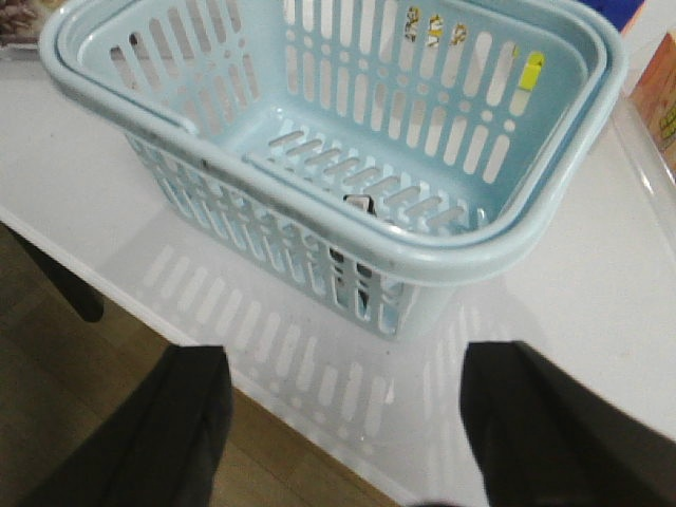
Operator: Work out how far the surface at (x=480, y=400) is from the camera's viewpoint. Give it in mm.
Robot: 101 mm
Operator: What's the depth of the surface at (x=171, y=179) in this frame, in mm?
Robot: 382 mm
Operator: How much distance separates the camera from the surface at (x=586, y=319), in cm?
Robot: 41.1 cm
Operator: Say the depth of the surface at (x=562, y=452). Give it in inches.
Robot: 3.2 in
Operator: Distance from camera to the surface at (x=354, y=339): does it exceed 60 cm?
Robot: no
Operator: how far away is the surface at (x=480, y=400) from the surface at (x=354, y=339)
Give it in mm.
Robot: 305 mm
